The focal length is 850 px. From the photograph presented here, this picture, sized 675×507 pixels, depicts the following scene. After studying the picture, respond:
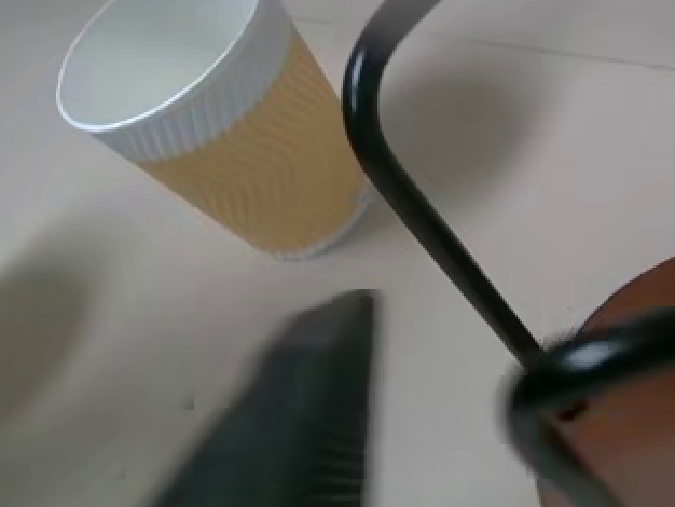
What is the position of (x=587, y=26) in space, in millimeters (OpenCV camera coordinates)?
(89, -81, 293)

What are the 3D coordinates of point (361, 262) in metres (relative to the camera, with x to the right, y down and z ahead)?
(0.009, 0.003, 0.289)

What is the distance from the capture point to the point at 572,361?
89 mm

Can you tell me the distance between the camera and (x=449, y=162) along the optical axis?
0.292 m

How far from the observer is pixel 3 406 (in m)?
0.336

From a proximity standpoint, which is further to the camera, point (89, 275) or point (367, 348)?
point (89, 275)

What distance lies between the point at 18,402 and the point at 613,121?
0.777ft

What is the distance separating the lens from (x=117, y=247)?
1.167 ft

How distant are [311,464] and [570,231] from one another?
0.646ft

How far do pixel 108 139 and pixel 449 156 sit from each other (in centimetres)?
11.1

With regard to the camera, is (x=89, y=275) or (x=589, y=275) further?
(x=89, y=275)

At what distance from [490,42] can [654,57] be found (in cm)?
6.5

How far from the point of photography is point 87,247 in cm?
36.5

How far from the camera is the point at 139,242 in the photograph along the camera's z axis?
0.351 metres

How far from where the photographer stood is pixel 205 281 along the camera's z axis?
32.1 cm

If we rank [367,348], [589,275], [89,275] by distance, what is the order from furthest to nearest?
[89,275], [589,275], [367,348]

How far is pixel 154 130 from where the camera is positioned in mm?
246

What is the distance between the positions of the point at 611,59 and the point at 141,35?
157 millimetres

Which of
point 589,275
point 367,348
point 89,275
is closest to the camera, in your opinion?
point 367,348

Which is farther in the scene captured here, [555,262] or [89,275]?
[89,275]

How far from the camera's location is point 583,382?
0.090 metres

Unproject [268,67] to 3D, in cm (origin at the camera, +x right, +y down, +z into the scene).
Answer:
(-1.9, -5.3, 24.6)

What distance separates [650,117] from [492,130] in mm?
55
